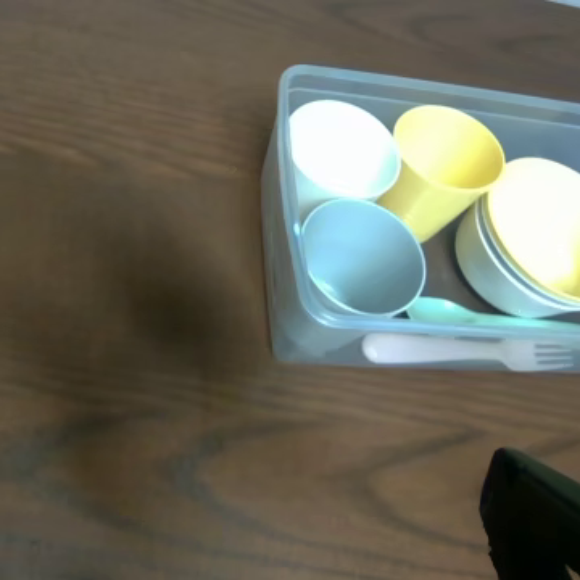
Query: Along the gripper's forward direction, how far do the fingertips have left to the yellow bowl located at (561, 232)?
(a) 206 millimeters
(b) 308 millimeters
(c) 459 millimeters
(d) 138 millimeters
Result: b
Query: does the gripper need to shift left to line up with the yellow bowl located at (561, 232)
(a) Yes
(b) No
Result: b
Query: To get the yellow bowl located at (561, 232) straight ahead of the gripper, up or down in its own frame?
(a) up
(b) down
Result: b
